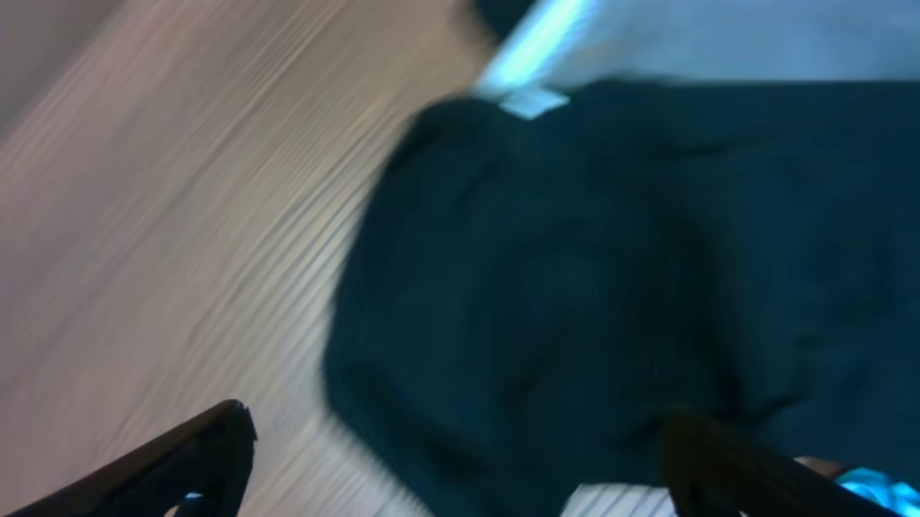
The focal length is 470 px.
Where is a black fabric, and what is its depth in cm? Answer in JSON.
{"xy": [634, 256], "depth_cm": 28.5}
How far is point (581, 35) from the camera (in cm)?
32.2
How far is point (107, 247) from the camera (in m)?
0.373
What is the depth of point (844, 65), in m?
0.306
